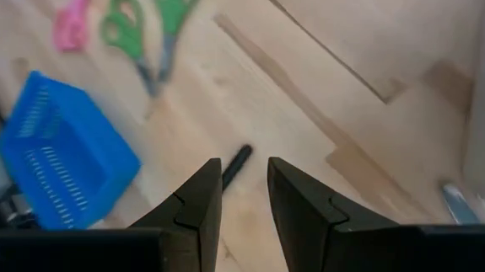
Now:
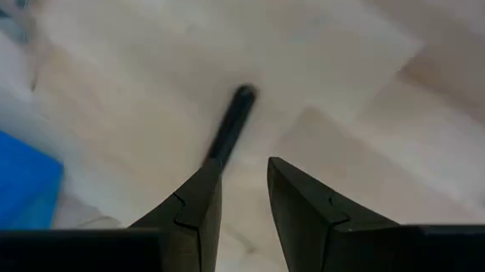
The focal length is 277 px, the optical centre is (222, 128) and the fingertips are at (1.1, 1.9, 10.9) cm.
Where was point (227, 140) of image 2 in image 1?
[230, 170]
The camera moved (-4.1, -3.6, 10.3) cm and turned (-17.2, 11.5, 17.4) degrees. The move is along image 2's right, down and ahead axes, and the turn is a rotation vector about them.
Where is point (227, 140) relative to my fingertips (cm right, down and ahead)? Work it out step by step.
Match in image 1: (230, 170)
Lens distortion: small
With the camera's turn undone = (230, 170) rotated by (17.2, -11.5, -17.4) degrees = (174, 91)
Parallax in x = 174 - 227 = -53 px
Pixels from centre = 174 - 222 = -48 px
Depth = (focal length * move right - pixels from centre * move ahead) / parallax = (277 * (-4.1) - (-48) * 10.3) / (-53) = (-1135.7 - (-494.4)) / (-53) = -641.3 / (-53) = 12.1 cm
Right of the camera = (x - centre x) * depth / focal length = (227 - 222) * 12.1 / 277 = 0.2 cm
Down from the camera = (y - centre y) * depth / focal length = (140 - 128) * 12.1 / 277 = 0.5 cm
Offset = (right, down, depth) - fingertips = (0.2, 0.5, 12.1) - (1.1, 1.9, 10.9) = (-0.9, -1.4, 1.2) cm
Would the fingertips close on that exact spot? no
